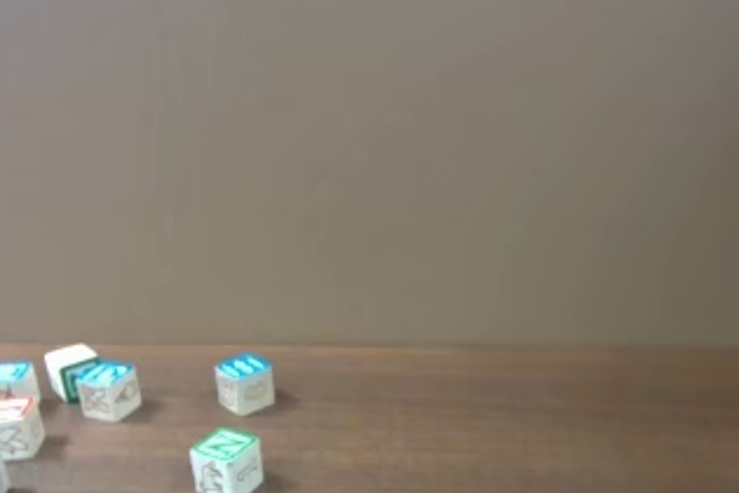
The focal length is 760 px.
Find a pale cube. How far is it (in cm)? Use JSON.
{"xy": [228, 451], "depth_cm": 42.8}
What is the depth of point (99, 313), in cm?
64.7
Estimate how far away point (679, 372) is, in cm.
56.5
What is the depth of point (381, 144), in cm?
57.1
